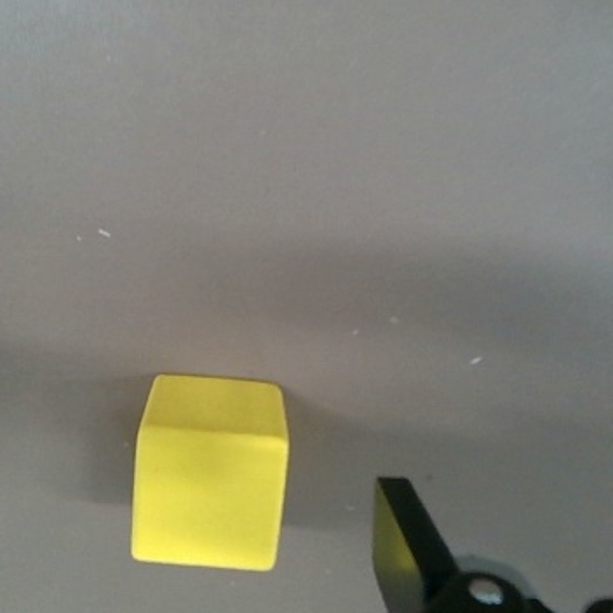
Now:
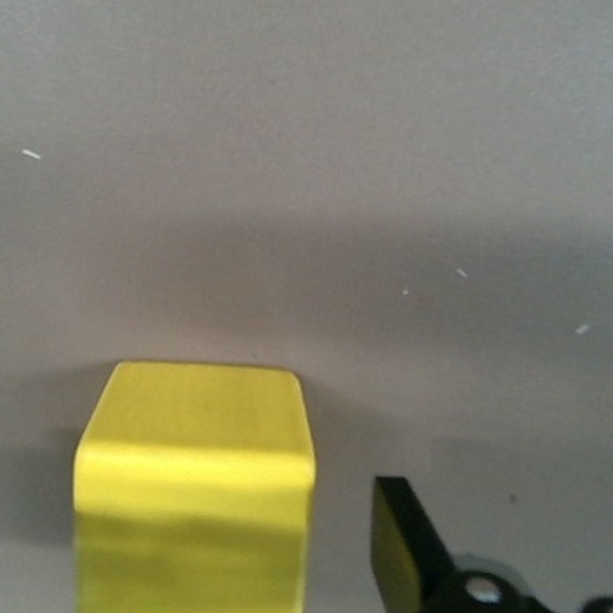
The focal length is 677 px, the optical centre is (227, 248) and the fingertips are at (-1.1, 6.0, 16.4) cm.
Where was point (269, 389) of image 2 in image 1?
[260, 396]
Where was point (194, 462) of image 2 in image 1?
[212, 441]
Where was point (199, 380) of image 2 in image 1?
[212, 388]
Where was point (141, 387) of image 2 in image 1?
[175, 392]
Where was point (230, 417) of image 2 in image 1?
[234, 413]
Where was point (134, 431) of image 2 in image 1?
[174, 420]
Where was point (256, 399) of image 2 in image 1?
[251, 402]
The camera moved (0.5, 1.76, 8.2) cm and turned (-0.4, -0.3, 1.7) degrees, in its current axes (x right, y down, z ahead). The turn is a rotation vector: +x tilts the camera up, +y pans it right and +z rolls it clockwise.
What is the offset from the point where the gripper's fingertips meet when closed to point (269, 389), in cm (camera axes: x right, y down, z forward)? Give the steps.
Match in image 1: (260, 396)
Lens distortion: small
Corrected for the turn = (260, 396) rotated by (0.4, 0.3, -1.7) degrees = (268, 390)
Parallax in x = 268 - 269 = -1 px, too small to triangulate
Estimated depth ≈ 17.3 cm
Right of the camera = (x - centre x) × depth / focal length = (269 - 227) × 17.3 / 677 = 1.1 cm
Down from the camera = (y - centre y) × depth / focal length = (389 - 248) × 17.3 / 677 = 3.6 cm
Offset = (right, down, depth) - fingertips = (1.1, 3.6, 17.3) - (-1.1, 6.0, 16.4) = (2.2, -2.4, 0.9) cm
Is that point where the fingertips would close? no
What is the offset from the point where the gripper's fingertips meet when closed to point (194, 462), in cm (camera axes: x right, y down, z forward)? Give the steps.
Match in image 1: (212, 441)
Lens distortion: small
Corrected for the turn = (212, 441) rotated by (0.4, 0.3, -1.7) degrees = (221, 436)
Parallax in x = 221 - 194 = 27 px
Pixels from centre = 221 - 227 = -6 px
Depth = (focal length × move right - pixels from centre × move ahead) / parallax = (677 × 0.5 - (-6) × 8.2) / 27 = (338.5 - (-49.2)) / 27 = 387.7 / 27 = 14.4 cm
Right of the camera = (x - centre x) × depth / focal length = (194 - 227) × 14.4 / 677 = -0.7 cm
Down from the camera = (y - centre y) × depth / focal length = (462 - 248) × 14.4 / 677 = 4.6 cm
Offset = (right, down, depth) - fingertips = (-0.7, 4.6, 14.4) - (-1.1, 6.0, 16.4) = (0.4, -1.4, -2.0) cm
Is that point where the fingertips would close? maybe
